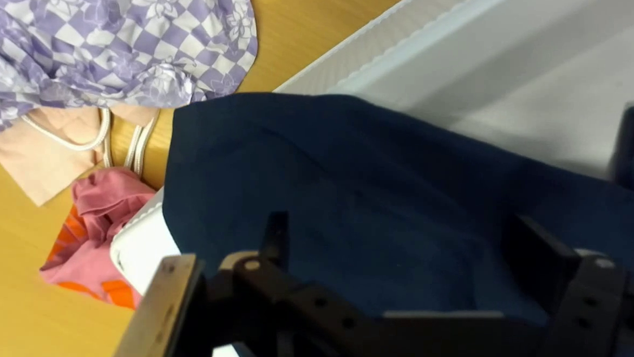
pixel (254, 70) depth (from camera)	0.338 metres.
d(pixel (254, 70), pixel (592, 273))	0.292 metres.
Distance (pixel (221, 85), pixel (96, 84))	0.092 metres.
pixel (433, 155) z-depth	0.170 metres.
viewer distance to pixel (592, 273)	0.101 metres.
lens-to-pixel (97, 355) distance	0.492 metres.
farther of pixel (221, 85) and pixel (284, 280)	Pixel (221, 85).
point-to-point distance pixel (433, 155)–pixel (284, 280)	0.097 metres.
